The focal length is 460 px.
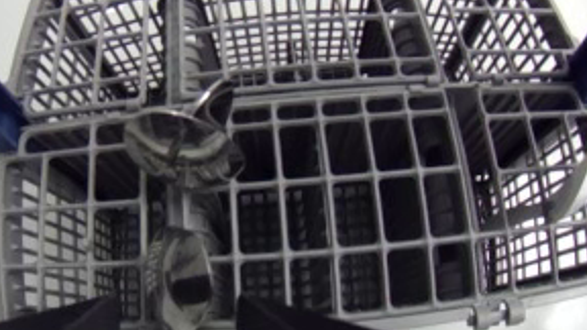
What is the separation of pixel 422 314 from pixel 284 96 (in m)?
0.08

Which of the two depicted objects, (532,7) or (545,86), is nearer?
(545,86)

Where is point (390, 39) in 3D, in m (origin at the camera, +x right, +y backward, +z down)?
(0.035, -0.157, -0.043)

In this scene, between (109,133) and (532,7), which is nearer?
(109,133)

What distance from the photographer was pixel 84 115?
14.2cm

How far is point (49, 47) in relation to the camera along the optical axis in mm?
154

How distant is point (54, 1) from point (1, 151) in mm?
73

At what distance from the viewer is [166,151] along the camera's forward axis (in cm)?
11.8

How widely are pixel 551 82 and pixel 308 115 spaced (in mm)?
94

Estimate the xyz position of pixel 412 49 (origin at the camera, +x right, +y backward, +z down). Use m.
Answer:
(0.045, -0.162, -0.041)

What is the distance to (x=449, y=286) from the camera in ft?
0.45

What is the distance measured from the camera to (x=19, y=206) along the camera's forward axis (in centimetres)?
13.8

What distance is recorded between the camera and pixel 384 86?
14.7 centimetres

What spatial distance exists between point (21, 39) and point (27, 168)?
55mm

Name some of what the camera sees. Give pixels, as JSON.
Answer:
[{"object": "basket", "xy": [363, 243]}]

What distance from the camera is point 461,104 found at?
0.500 feet

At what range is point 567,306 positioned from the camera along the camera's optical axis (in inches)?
9.49
